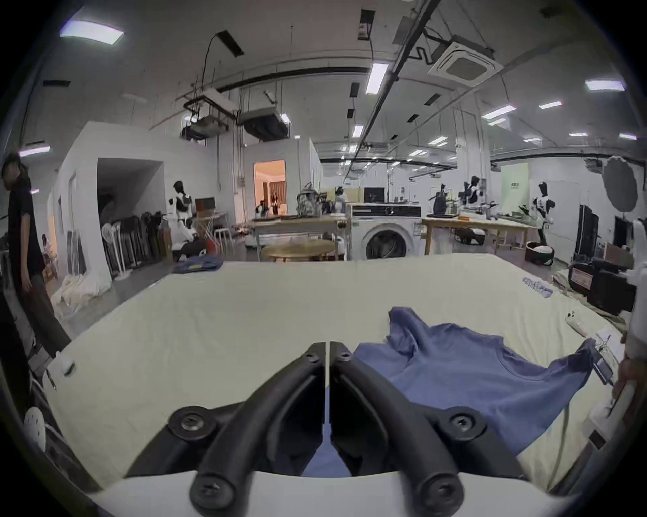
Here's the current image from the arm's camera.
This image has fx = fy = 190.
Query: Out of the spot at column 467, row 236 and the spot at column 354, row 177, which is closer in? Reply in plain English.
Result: I'd say the spot at column 467, row 236.
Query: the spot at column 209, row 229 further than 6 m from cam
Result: no
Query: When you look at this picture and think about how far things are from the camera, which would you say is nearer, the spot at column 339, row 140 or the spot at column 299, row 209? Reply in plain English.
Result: The closer one is the spot at column 299, row 209.
